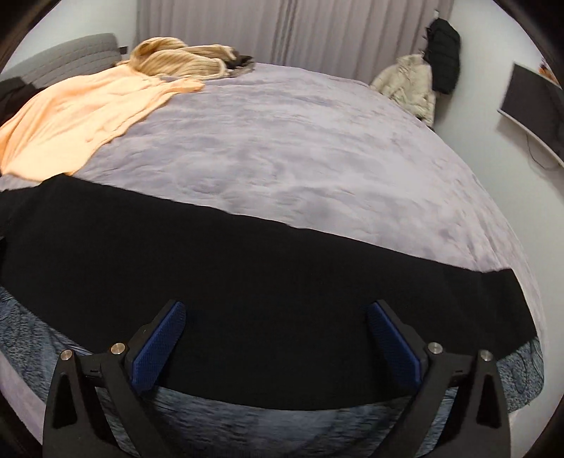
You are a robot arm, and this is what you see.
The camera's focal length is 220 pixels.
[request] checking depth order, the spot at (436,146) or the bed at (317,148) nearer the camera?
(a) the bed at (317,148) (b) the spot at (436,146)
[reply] (a)
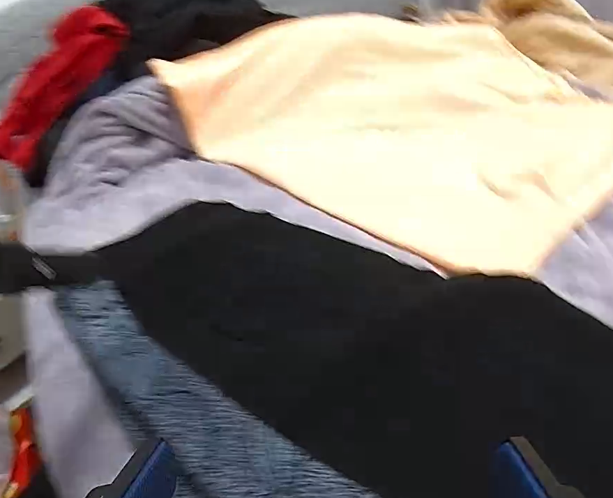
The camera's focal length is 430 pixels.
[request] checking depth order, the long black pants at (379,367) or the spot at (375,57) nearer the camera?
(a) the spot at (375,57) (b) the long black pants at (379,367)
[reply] (b)
